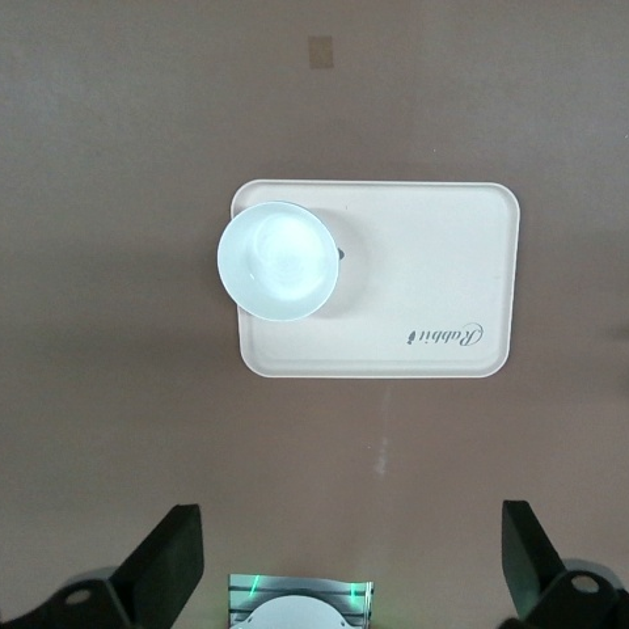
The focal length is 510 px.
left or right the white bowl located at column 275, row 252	left
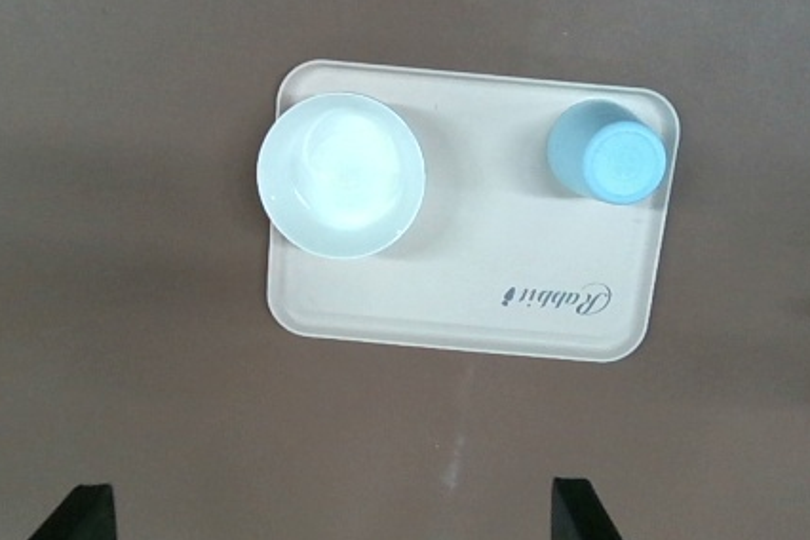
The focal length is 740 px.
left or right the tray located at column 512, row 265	right
